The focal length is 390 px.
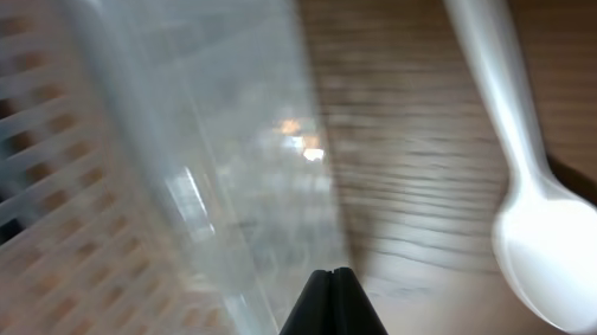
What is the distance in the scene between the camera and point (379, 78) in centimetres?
13.7

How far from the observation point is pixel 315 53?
14.1 centimetres

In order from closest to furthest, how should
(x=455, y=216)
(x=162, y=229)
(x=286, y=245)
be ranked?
1. (x=455, y=216)
2. (x=286, y=245)
3. (x=162, y=229)

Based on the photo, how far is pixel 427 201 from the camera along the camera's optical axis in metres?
0.155

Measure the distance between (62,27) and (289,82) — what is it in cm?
10.5

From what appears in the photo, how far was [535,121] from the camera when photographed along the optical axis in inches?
4.94

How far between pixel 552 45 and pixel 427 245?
0.303 ft

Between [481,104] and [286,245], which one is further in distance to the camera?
[286,245]

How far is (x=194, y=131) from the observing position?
176 mm

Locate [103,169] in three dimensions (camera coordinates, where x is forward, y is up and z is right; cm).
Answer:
(19.6, -0.1, -9.6)

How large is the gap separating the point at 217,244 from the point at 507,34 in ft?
0.538

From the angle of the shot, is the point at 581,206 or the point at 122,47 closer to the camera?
the point at 581,206

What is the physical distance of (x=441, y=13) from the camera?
120 mm

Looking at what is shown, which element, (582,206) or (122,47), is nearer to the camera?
(582,206)

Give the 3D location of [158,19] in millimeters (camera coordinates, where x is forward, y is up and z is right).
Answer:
(155, 59, -56)

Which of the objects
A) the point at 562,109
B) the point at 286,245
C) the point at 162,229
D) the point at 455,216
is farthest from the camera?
the point at 162,229

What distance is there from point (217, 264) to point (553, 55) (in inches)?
7.17

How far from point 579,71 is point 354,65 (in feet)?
0.238

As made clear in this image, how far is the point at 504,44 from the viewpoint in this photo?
117mm

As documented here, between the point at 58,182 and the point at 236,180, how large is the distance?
8.4cm

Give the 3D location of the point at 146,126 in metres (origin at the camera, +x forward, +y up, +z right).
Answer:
(0.183, 0.019, -0.070)

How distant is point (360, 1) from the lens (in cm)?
12.7

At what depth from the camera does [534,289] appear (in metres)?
0.158
